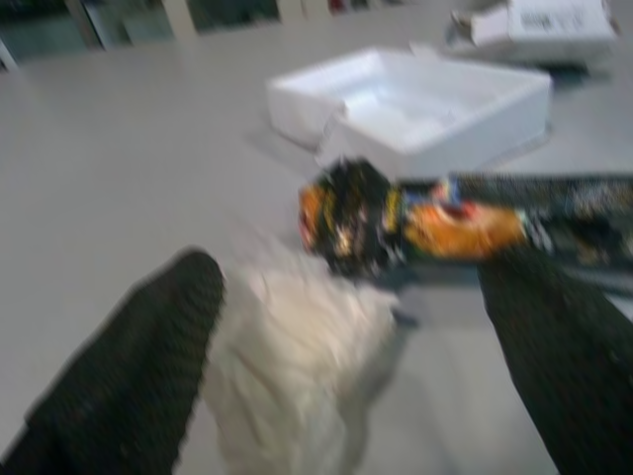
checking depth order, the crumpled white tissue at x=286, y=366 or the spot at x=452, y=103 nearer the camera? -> the crumpled white tissue at x=286, y=366
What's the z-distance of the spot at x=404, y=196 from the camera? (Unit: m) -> around 0.15m
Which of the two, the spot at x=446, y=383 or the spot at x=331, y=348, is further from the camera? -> the spot at x=446, y=383
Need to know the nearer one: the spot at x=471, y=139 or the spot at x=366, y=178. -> the spot at x=366, y=178
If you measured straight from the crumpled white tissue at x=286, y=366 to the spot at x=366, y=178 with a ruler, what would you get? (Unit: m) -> around 0.09m
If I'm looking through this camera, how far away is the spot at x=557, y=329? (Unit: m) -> around 0.07m
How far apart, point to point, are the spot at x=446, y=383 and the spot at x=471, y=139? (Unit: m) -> around 0.12m
